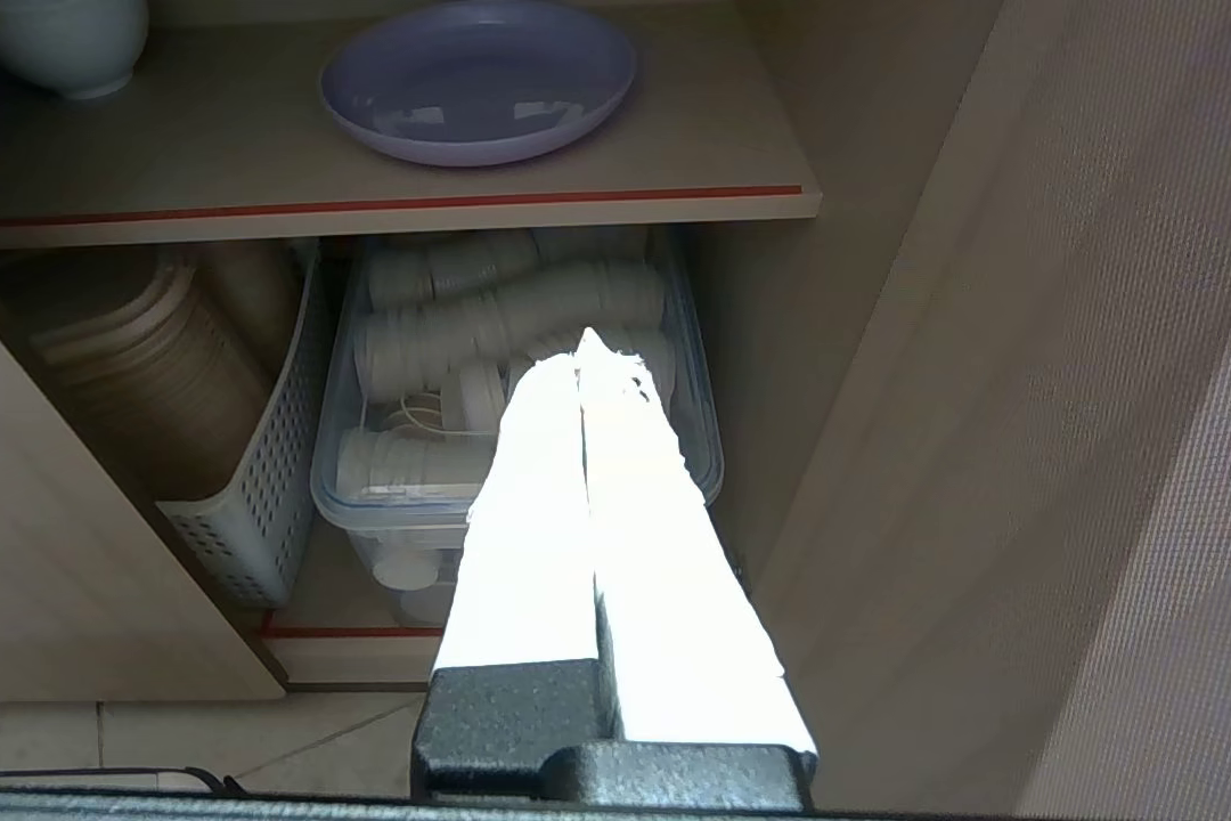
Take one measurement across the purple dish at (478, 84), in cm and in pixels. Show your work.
Physical size: about 19.9 cm
Edges: (320, 84), (632, 84)
Apparent size = 632 - 320 = 312 px
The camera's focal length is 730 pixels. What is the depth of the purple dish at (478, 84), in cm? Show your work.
Distance = focal length * physical size / apparent size = 730 * 19.9 / 312 = 46.6 cm
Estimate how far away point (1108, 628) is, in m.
0.216
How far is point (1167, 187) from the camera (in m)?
0.181
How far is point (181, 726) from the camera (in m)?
0.718
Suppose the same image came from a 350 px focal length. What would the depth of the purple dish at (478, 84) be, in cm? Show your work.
Distance = focal length * physical size / apparent size = 350 * 19.9 / 312 = 22.3 cm
